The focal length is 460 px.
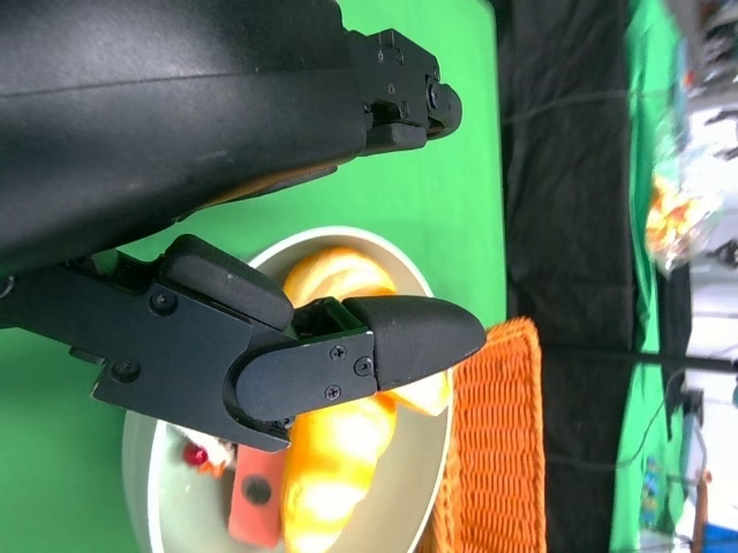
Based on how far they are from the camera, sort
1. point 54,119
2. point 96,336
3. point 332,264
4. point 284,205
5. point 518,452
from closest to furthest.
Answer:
point 54,119 → point 96,336 → point 332,264 → point 284,205 → point 518,452

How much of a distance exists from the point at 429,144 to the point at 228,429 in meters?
0.395

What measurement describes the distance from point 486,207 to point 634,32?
539 millimetres

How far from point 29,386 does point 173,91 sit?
196 millimetres

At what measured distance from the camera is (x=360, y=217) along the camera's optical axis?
36.9 centimetres

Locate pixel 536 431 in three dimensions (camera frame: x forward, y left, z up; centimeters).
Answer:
(44.5, -15.8, -15.2)

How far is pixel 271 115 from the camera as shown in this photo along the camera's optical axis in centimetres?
8.4

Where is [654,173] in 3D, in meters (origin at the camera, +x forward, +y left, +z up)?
(0.844, -0.523, 0.198)

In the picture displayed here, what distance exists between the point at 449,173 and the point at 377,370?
1.283 ft

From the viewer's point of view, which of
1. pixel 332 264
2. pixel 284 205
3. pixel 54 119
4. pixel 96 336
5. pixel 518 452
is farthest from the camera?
pixel 518 452

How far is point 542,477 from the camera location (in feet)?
1.460

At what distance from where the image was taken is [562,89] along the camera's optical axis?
2.696ft

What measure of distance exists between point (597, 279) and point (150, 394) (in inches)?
34.60

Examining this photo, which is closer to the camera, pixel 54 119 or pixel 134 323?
pixel 54 119

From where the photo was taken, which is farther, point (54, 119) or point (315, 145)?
point (315, 145)

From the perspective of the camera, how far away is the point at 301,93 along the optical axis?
0.293 feet

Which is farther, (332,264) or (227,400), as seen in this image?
(332,264)

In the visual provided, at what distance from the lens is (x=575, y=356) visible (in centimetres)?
87.1

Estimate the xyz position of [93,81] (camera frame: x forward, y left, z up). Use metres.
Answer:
(0.064, 0.041, 0.028)

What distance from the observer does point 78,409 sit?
21.5 cm

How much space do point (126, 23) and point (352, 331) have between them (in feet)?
0.248

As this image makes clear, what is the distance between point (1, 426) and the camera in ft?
0.633

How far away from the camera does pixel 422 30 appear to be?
0.441 metres
